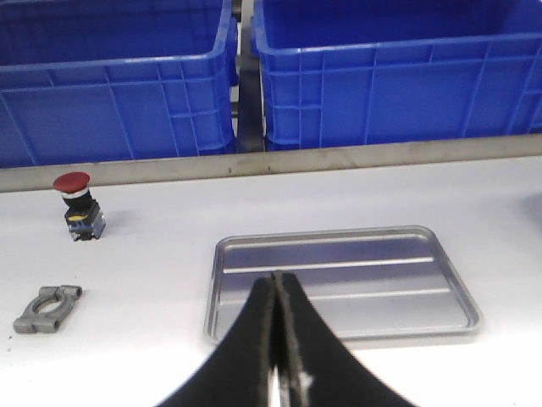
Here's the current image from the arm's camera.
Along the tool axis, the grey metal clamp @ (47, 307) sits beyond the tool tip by 24.1 centimetres.
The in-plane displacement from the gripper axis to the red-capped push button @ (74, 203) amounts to 22.3 centimetres left and 10.5 centimetres down.
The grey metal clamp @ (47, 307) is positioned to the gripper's left.
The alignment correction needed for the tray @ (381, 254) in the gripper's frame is 11.4 centimetres right and 14.3 centimetres down.
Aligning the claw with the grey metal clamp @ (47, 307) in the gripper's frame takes 21.8 centimetres left and 17.3 centimetres down.
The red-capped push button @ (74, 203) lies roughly 41.9 centimetres from the fingertips.
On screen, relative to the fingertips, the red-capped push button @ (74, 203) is higher.
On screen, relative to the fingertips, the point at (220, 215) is higher.
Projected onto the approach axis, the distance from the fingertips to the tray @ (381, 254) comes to 29.2 centimetres.
